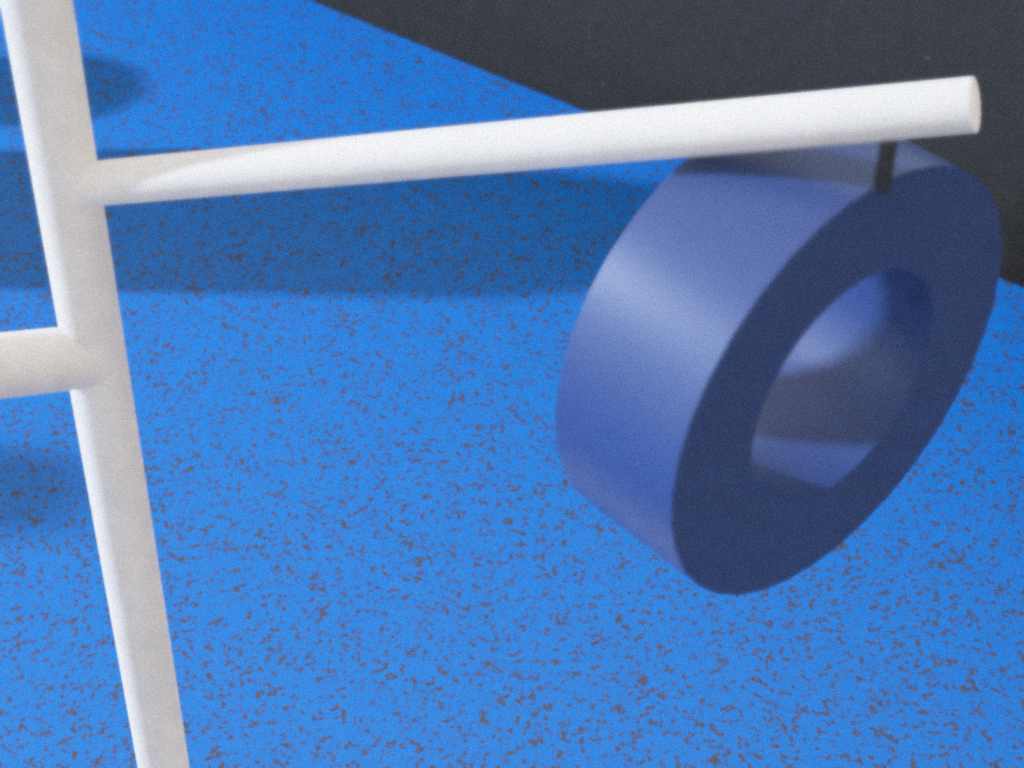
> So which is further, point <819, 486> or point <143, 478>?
Point <143, 478>
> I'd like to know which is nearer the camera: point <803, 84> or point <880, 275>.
Point <880, 275>
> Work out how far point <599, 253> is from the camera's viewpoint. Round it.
0.75m
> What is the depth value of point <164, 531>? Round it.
0.63m
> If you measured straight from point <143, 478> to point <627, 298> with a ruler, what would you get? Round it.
0.10m
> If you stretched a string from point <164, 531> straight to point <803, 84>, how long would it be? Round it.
0.36m
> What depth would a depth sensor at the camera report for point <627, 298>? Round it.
0.21m
